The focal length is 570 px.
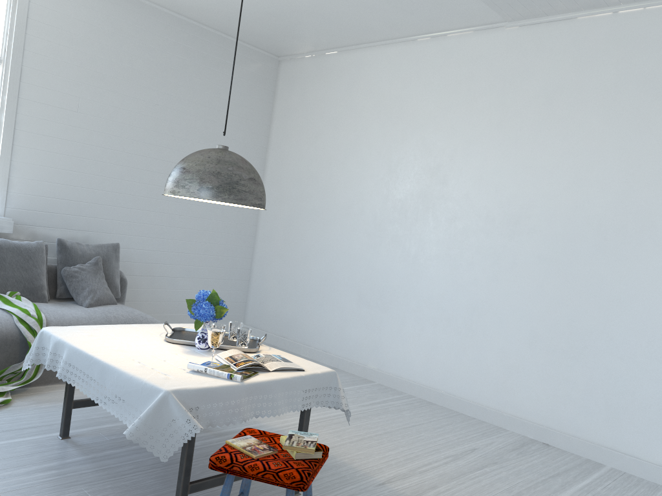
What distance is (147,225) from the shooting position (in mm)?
6486

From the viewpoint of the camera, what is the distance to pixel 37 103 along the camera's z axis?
548 centimetres

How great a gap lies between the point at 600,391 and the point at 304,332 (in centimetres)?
338

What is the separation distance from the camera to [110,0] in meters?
5.85

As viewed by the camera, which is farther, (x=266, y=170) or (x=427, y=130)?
(x=266, y=170)

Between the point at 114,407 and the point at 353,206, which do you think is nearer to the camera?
the point at 114,407

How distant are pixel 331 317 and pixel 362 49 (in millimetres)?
3093

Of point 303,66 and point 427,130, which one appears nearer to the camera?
point 427,130

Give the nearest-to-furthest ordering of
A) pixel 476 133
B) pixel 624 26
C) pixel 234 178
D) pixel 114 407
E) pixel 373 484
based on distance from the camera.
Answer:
pixel 114 407 → pixel 234 178 → pixel 373 484 → pixel 624 26 → pixel 476 133

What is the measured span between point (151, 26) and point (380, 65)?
2.52 metres

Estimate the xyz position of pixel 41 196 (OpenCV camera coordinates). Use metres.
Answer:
(-2.84, -0.61, 5.63)

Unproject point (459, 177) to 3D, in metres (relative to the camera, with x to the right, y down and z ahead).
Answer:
(1.25, -0.79, 5.60)

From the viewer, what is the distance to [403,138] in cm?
609

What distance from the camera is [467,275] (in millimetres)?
5474

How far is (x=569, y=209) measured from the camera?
486 centimetres

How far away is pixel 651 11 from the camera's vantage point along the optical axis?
14.8 ft

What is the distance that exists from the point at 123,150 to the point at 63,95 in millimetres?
794

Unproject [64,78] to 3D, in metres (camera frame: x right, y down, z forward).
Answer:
(-2.62, -1.77, 5.63)

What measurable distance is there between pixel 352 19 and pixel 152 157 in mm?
2644

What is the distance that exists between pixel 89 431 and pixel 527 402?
3.53 meters

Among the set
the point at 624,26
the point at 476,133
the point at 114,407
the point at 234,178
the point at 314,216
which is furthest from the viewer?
the point at 314,216

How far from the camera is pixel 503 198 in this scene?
5269 millimetres

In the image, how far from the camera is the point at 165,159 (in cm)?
653
